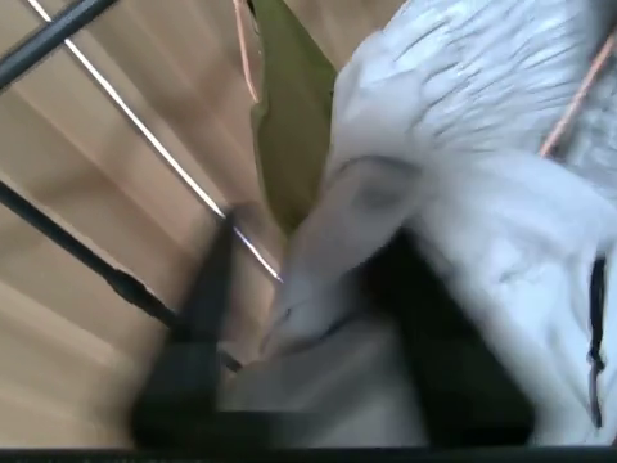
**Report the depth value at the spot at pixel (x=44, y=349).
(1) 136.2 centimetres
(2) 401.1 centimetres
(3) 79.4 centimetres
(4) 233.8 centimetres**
3

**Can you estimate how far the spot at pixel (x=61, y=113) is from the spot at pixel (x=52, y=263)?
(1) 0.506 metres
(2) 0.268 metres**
2

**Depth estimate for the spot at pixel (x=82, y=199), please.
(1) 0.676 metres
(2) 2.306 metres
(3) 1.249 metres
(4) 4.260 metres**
1

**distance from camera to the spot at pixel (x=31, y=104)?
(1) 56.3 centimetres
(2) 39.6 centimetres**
1

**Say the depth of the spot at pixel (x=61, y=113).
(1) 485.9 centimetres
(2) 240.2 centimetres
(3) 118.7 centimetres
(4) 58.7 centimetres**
4

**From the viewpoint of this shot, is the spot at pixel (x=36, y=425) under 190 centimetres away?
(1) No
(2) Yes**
2

